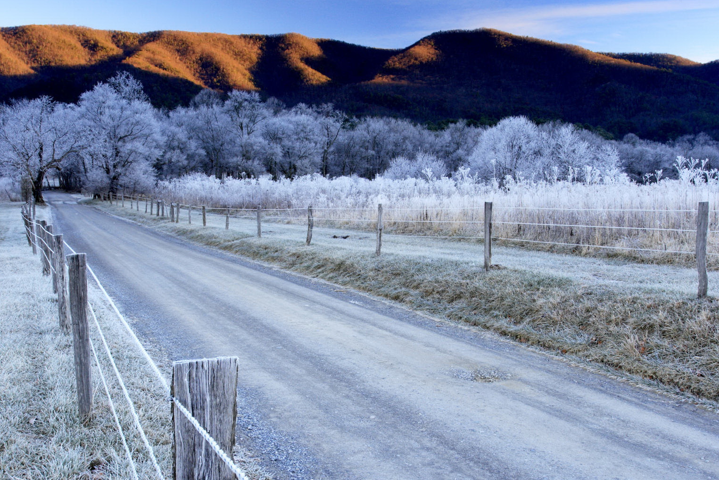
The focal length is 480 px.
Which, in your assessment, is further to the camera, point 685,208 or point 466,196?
point 466,196

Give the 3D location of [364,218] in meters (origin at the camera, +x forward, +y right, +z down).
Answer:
(19.37, 0.18, -0.87)

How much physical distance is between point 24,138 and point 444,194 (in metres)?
40.4

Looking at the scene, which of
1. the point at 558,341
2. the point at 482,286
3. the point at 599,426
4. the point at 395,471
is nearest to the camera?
the point at 395,471

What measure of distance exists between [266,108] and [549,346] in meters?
67.6

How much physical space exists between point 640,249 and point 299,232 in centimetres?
1184

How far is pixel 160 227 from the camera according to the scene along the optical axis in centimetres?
2347

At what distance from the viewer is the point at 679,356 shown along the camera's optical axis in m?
5.54

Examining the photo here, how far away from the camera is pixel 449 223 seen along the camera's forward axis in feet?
52.3

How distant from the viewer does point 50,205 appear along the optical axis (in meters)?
39.8

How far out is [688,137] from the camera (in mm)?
67913

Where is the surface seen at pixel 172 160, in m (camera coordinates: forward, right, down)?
(58.35, -23.30, -9.90)

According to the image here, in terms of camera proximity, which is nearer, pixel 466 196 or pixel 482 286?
pixel 482 286

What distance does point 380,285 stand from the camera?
32.1ft

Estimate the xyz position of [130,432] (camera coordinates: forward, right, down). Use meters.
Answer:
(3.56, -1.75, 1.47)

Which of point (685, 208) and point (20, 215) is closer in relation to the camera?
point (685, 208)

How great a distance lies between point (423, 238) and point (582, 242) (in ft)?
15.3

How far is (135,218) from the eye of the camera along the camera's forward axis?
28811 mm

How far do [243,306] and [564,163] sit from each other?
4133 centimetres

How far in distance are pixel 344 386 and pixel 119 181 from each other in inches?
1946

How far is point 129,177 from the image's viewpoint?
47.1m

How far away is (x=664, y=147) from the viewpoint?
60019mm

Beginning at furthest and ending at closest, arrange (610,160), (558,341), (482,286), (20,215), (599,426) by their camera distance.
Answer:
(610,160)
(20,215)
(482,286)
(558,341)
(599,426)
